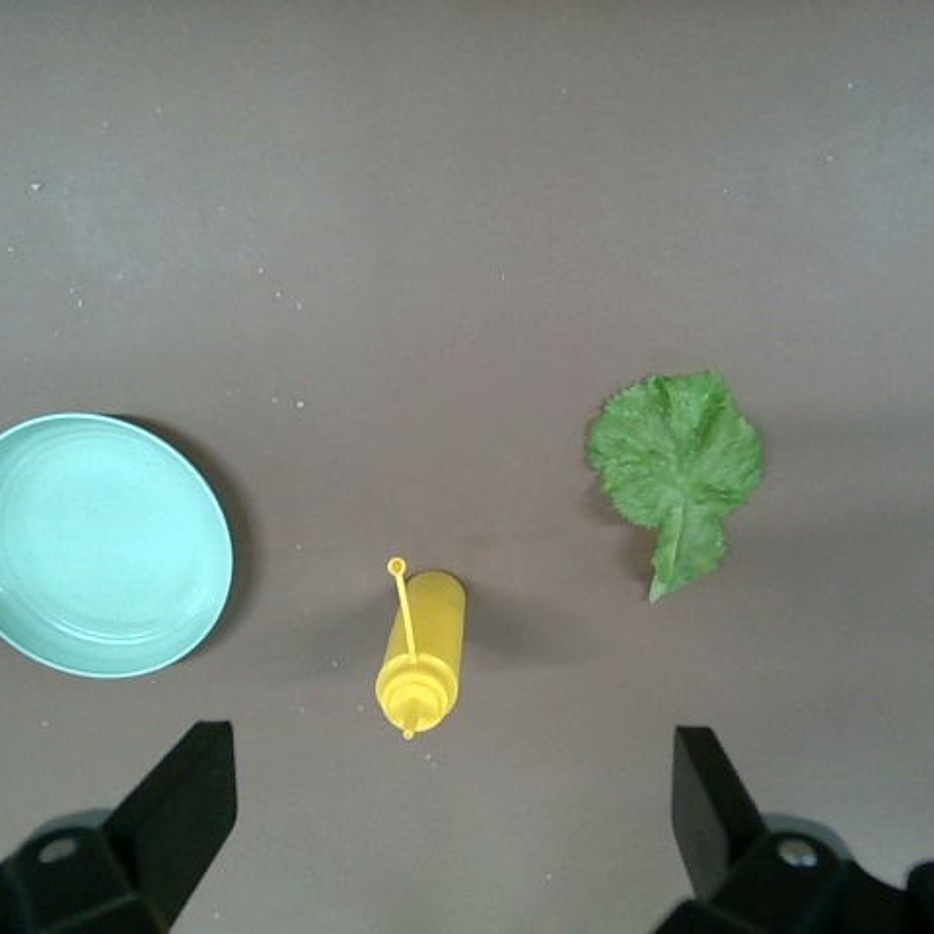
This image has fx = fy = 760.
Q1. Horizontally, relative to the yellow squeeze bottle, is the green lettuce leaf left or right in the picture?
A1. right

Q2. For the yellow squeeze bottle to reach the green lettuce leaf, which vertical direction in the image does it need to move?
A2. up

